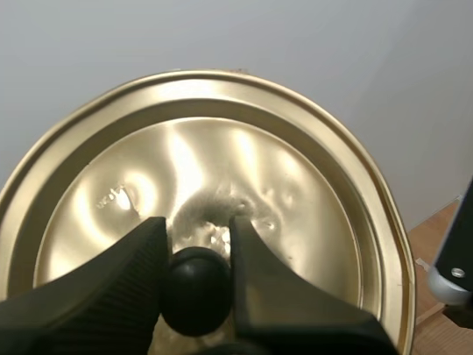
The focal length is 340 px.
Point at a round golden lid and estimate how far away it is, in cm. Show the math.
Position in the image: (285, 189)
Endpoints: (8, 180), (401, 221)
Span in pixels = √((401 − 8)² + (221 − 180)²) = 395 px
Real span ≈ 15.8 cm
Depth = focal length × real span / span in pixels = 340 × 15.8 / 395 = 13.6 cm
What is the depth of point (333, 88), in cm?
47.7
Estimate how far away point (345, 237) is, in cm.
14.5
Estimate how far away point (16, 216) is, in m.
0.13
